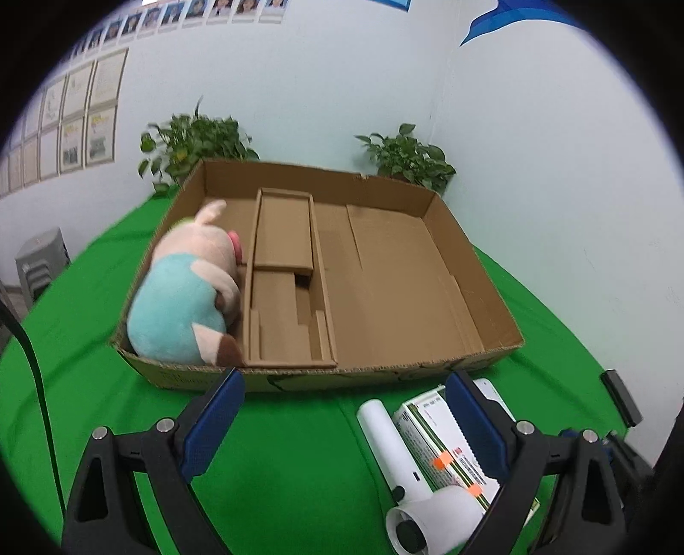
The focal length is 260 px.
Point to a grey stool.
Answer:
(39, 265)

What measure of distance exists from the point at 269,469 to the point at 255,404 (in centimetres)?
6.8

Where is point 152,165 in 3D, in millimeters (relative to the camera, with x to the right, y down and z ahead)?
(-711, -481, 700)

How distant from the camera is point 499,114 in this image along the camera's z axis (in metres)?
0.66

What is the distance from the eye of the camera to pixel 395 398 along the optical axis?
27.1 cm

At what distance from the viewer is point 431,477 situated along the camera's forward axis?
7.42 inches

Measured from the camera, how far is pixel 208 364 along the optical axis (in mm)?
182

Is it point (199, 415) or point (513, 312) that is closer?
point (199, 415)

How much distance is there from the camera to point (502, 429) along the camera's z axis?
0.201 feet

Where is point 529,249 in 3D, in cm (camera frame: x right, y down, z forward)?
(56.8, -13.4, 64.7)

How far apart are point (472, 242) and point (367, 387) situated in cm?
84.2

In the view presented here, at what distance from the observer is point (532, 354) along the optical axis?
0.37 m

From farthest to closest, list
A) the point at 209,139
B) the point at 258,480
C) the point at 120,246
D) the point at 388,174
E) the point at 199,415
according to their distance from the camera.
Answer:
the point at 388,174, the point at 209,139, the point at 120,246, the point at 258,480, the point at 199,415

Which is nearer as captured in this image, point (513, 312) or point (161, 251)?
point (161, 251)

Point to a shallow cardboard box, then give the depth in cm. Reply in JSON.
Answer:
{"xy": [470, 273], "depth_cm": 39.2}

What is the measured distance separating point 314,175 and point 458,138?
2.881 feet

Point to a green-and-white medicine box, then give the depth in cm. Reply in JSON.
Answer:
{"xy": [432, 431], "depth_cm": 20.4}

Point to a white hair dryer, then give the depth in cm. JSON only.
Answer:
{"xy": [411, 474], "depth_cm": 16.1}

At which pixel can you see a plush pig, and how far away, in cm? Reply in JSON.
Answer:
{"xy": [188, 295], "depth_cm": 18.3}

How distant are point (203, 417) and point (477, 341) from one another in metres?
0.38

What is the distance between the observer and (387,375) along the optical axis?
0.791 ft

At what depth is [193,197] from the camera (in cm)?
33.2
